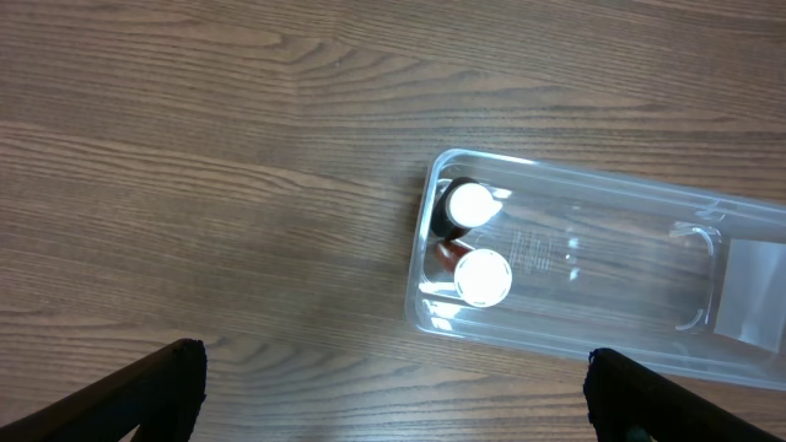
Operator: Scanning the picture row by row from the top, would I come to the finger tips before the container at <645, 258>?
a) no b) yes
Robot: a)
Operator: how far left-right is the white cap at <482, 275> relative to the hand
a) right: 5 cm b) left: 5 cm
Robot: a)
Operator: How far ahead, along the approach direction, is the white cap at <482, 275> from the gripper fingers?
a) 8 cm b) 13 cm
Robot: b)
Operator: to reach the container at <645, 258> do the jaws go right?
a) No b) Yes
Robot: b)
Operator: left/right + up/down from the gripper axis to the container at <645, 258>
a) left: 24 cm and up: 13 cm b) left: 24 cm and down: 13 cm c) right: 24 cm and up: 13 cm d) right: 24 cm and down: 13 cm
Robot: d)
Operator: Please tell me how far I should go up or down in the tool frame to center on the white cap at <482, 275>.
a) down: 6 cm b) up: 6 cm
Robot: a)
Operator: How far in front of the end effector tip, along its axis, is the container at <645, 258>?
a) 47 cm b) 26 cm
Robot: b)
